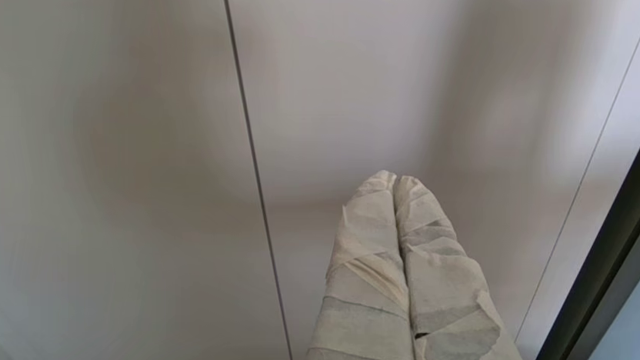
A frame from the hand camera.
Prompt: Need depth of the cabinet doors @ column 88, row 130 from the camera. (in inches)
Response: Roughly 23.7 inches from the viewpoint.

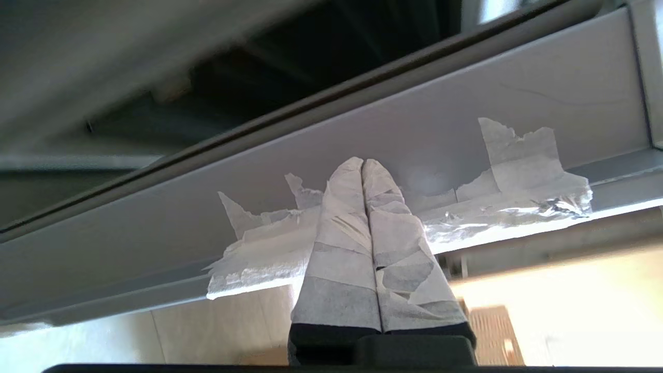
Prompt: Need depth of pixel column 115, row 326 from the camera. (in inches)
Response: Roughly 41.7 inches from the viewpoint.

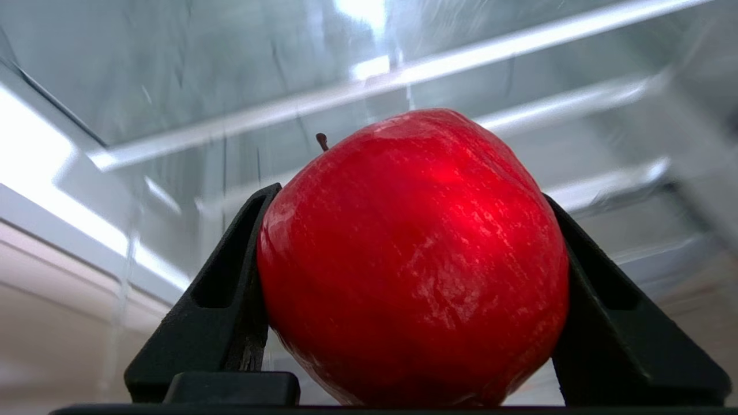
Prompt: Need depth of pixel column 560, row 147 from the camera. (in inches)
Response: Roughly 14.5 inches from the viewpoint.

